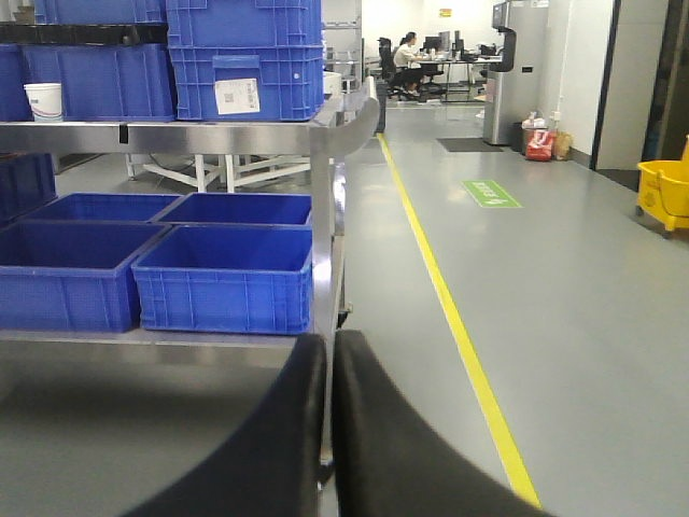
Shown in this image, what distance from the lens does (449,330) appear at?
203.9cm

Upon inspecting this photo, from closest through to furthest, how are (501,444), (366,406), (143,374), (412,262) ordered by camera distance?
(366,406)
(501,444)
(143,374)
(412,262)

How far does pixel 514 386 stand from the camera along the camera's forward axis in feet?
5.619

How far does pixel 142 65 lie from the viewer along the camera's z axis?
45.90 inches

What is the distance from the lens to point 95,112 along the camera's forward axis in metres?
1.196

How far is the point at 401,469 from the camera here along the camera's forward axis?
0.068 meters

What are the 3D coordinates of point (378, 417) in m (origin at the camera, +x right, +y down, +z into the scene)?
(0.007, 0.028, 0.082)

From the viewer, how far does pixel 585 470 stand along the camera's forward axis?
1.382 meters

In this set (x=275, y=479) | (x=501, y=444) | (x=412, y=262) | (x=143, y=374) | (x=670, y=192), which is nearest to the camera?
(x=275, y=479)

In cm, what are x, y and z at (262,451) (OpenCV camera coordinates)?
(-1.0, 2.9, 7.2)

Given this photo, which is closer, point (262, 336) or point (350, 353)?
point (350, 353)

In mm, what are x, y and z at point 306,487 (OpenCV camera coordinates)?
(-3, 30, 63)

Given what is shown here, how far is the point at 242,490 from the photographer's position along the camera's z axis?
0.203ft

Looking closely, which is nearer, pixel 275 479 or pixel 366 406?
pixel 275 479

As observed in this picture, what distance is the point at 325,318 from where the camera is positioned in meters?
1.135

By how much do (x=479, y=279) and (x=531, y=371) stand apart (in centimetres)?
71.3

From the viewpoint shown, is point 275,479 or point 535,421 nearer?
point 275,479

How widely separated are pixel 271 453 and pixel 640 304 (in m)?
2.543

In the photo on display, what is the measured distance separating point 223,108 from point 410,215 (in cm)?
226.0

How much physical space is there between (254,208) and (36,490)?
36.85 inches

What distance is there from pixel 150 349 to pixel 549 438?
3.578ft

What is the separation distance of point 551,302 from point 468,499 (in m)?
2.394

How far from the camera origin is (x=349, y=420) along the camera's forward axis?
8.6 centimetres
